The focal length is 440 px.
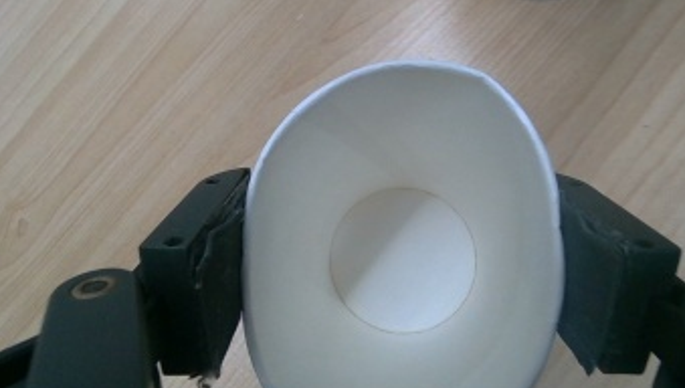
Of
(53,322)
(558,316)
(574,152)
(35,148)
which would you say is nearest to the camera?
(53,322)

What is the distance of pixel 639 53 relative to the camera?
0.168 meters

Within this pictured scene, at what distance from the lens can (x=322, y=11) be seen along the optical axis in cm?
20.3

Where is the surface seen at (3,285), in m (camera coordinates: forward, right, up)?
(0.217, -0.164, -0.045)

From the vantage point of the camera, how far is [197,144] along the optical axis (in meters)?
0.206

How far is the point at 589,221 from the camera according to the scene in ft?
0.256

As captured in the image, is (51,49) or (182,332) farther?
(51,49)

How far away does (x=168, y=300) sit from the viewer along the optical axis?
0.244 ft

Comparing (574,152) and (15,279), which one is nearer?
(574,152)

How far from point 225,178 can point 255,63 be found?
0.403 feet

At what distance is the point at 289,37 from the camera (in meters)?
0.204

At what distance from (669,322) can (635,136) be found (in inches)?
4.83

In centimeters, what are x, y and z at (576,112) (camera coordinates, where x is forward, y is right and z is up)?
(17.0, 9.3, 3.2)

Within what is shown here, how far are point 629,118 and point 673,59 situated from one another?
29mm

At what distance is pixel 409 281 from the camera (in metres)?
0.137

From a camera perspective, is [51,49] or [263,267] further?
[51,49]

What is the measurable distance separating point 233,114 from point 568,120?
14.4cm

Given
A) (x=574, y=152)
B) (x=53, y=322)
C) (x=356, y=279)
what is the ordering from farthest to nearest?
(x=574, y=152) > (x=356, y=279) > (x=53, y=322)

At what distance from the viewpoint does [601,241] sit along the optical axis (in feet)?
0.242

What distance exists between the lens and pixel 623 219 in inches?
3.01

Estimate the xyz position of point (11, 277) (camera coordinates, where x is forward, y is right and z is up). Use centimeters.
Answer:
(21.7, -16.0, -4.1)

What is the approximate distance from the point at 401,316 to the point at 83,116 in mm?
187
